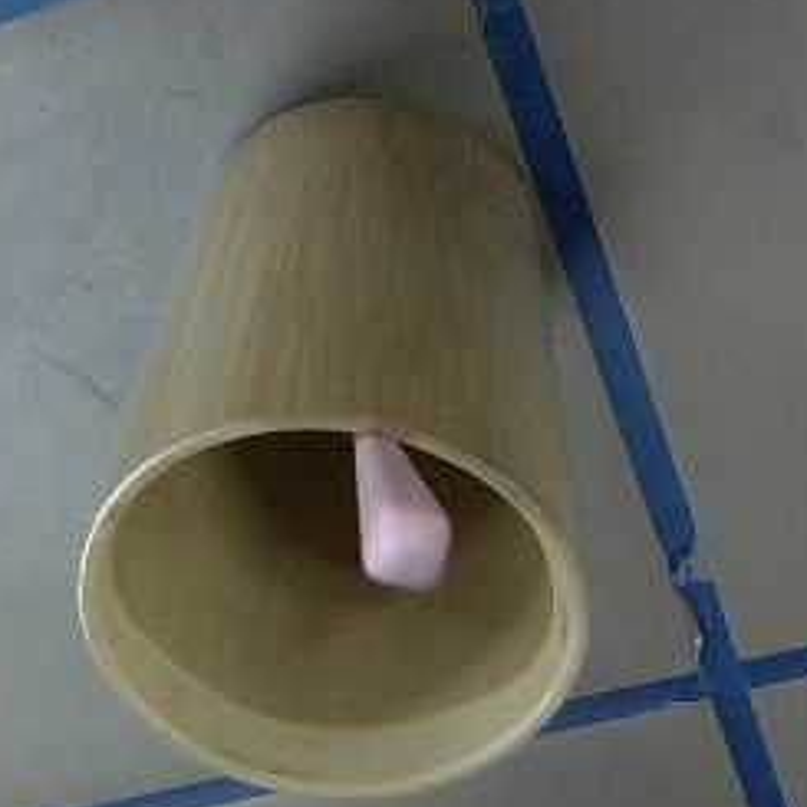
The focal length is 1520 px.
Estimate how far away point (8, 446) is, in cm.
39.8
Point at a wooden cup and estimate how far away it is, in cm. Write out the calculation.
Position in the image: (340, 324)
Edge pixels: (144, 380), (573, 528)
Apparent size = sqrt((573 - 144)**2 + (528 - 380)**2) = 454 px
True size ~ 7.7 cm
Distance = focal length * true size / apparent size = 1520 * 7.7 / 454 = 25.8 cm
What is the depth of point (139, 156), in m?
0.36
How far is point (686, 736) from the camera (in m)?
0.42
